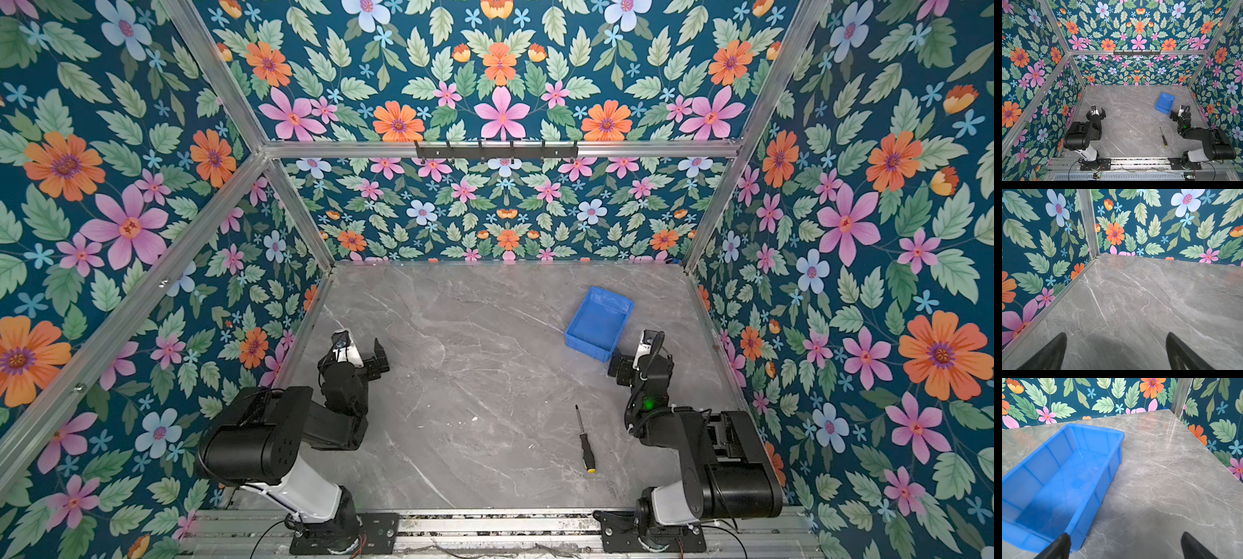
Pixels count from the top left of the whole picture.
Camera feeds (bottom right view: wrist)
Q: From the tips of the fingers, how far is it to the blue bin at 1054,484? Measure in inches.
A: Around 7.1in.
